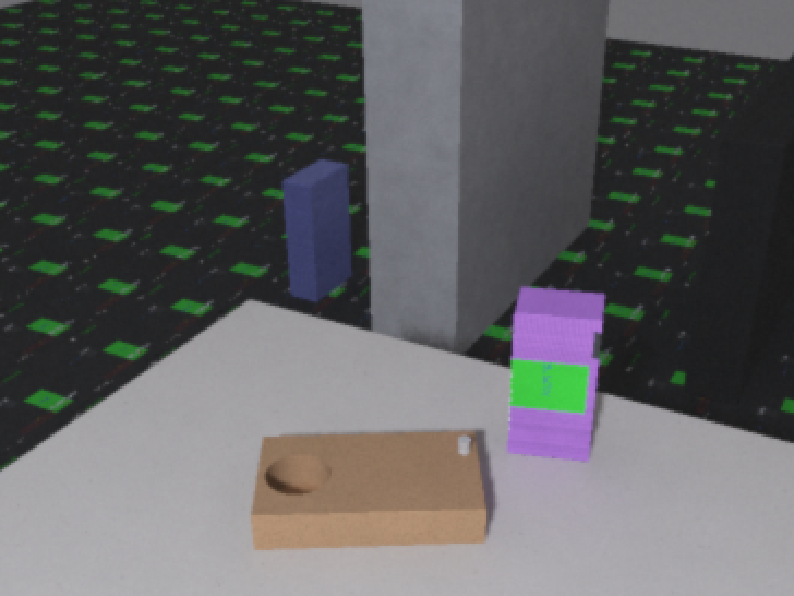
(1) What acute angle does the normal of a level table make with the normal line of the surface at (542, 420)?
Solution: Roughly 90 degrees.
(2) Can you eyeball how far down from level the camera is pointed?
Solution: Roughly 27 degrees.
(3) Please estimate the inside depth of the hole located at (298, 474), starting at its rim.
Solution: Roughly 2.5 cm.
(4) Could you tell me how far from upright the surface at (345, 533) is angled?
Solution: Roughly 0 degrees.
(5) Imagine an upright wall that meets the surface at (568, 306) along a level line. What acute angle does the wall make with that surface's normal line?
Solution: Roughly 1 degree.
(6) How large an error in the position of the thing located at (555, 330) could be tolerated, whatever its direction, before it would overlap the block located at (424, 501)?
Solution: Roughly 2.8 cm.
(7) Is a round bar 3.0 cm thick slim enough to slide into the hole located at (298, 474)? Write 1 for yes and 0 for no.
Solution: 1
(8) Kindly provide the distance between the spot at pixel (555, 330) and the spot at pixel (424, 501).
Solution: Roughly 14.7 cm.
